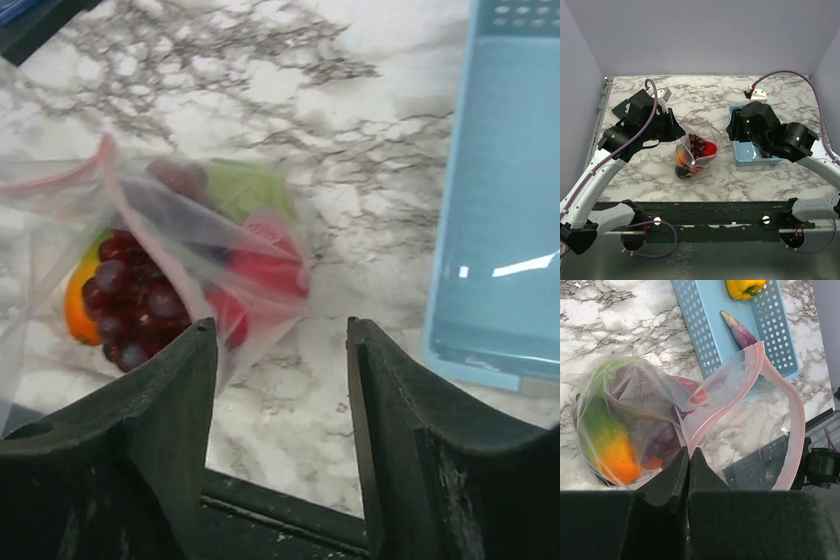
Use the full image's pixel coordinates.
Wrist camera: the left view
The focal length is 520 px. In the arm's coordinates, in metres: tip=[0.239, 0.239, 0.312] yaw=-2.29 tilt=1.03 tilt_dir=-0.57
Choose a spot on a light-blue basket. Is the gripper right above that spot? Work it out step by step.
Light-blue basket: at (510, 143)
Spot straight below the gripper: (387, 337)
Error right in the picture ≈ 0.108 m
Error up in the picture ≈ 0.157 m
Picture right, in the arm's axes = (cos(yaw), sin(yaw)) = (cos(-2.29), sin(-2.29)) = (-0.659, -0.752)
Picture up, in the arm's axes = (-sin(yaw), cos(yaw)) = (0.752, -0.659)
Move = error right · picture right + error up · picture up = 0.108 · (-0.659, -0.752) + 0.157 · (0.752, -0.659) = (0.047, -0.185) m
New position = tip + move = (0.239, 0.239) + (0.047, -0.185) = (0.286, 0.054) m
Distance to move = √(0.047² + (-0.185)²) = 0.191 m
Lined up (within 0.02 m)? 0.191 ≥ 0.02, so no
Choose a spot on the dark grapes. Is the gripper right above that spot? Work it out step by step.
Dark grapes: at (130, 282)
Spot straight below the gripper: (387, 337)
Error right in the picture ≈ -0.125 m
Error up in the picture ≈ 0.032 m
Picture right, in the arm's axes = (cos(yaw), sin(yaw)) = (cos(-2.29), sin(-2.29)) = (-0.659, -0.752)
Picture up, in the arm's axes = (-sin(yaw), cos(yaw)) = (0.752, -0.659)
Move = error right · picture right + error up · picture up = -0.125 · (-0.659, -0.752) + 0.032 · (0.752, -0.659) = (0.106, 0.073) m
New position = tip + move = (0.239, 0.239) + (0.106, 0.073) = (0.345, 0.312) m
Distance to move = √(0.106² + 0.073²) = 0.129 m
Lined up (within 0.02 m)? 0.129 ≥ 0.02, so no
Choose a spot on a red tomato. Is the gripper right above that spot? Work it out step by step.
Red tomato: at (268, 262)
Spot straight below the gripper: (387, 337)
Error right in the picture ≈ -0.056 m
Error up in the picture ≈ 0.046 m
Picture right, in the arm's axes = (cos(yaw), sin(yaw)) = (cos(-2.29), sin(-2.29)) = (-0.659, -0.752)
Picture up, in the arm's axes = (-sin(yaw), cos(yaw)) = (0.752, -0.659)
Move = error right · picture right + error up · picture up = -0.056 · (-0.659, -0.752) + 0.046 · (0.752, -0.659) = (0.071, 0.012) m
New position = tip + move = (0.239, 0.239) + (0.071, 0.012) = (0.310, 0.251) m
Distance to move = √(0.071² + 0.012²) = 0.072 m
Lined up (within 0.02 m)? 0.072 ≥ 0.02, so no
